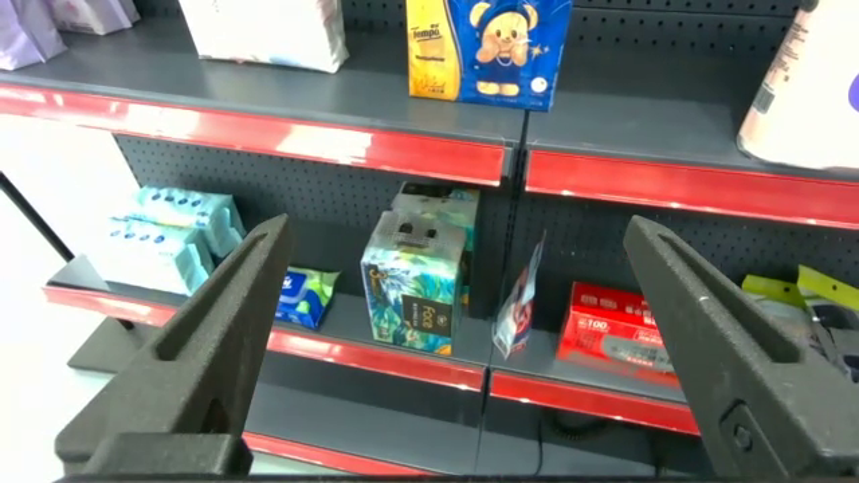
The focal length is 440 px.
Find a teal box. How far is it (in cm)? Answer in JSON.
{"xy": [412, 254], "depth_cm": 61.4}
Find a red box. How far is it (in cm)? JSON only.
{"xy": [610, 333], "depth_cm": 64.6}
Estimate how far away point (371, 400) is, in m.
1.027
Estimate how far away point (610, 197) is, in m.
0.430
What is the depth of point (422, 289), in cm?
61.6
